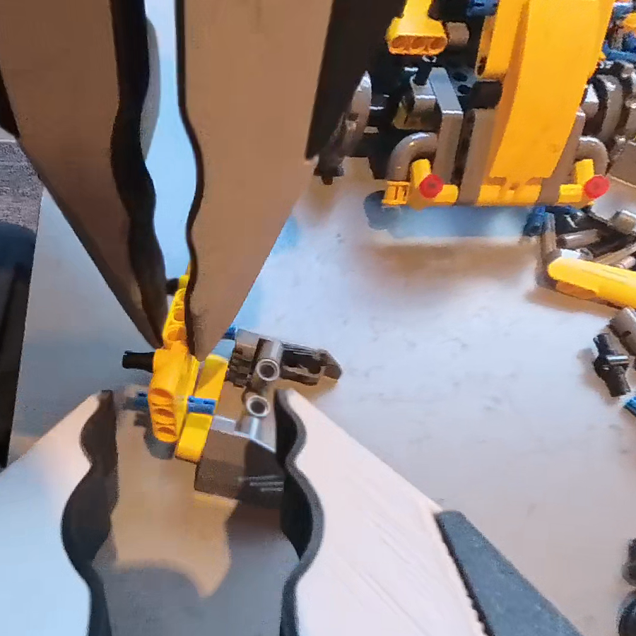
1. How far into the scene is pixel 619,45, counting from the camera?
36.9 cm
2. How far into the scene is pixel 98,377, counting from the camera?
18.5 cm
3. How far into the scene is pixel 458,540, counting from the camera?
9.0 cm
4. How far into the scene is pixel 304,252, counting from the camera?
24.2 cm
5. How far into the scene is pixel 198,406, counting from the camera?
16.1 cm
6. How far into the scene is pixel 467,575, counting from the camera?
8.3 cm
